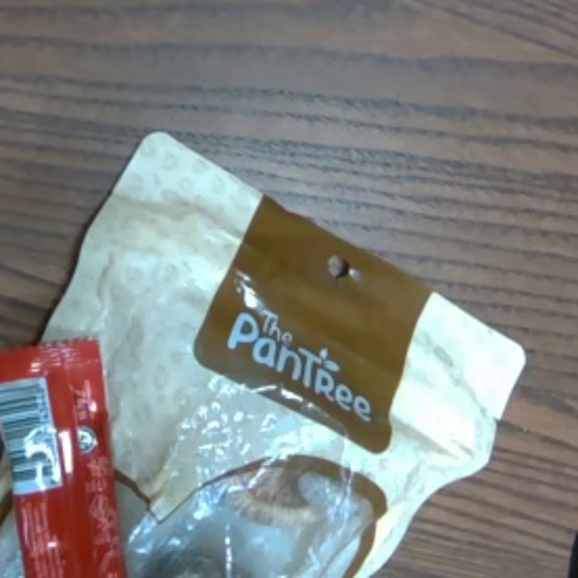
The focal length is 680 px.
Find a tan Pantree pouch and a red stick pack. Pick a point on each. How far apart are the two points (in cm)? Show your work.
Tan Pantree pouch: pixel (311, 382), depth ≈ 20.7 cm
Red stick pack: pixel (46, 378), depth ≈ 19.9 cm
Gap across the image ≈ 7.9 cm
Depth gap = 20.7 - 19.9 = 0.8 cm
Total distance = sqrt(gap across the image^2 + depth gap^2) = sqrt(7.9^2 + 0.8^2) = 7.9 cm
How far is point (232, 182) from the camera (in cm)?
22.5
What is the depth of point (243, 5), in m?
0.226
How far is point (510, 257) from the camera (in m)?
0.243
